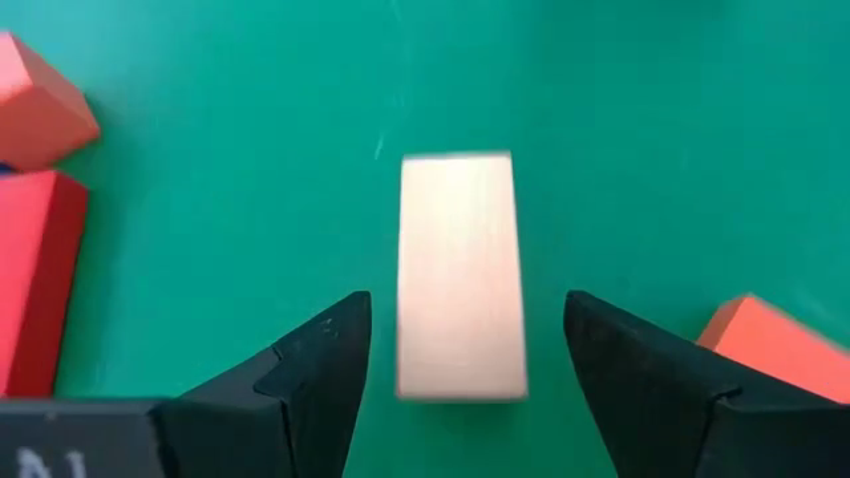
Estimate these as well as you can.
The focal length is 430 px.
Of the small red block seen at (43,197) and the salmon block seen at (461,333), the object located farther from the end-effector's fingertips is the small red block.
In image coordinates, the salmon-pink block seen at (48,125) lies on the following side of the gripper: left.
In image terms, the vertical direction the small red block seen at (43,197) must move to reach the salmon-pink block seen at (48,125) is up.
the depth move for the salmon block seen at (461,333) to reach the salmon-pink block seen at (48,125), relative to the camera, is farther
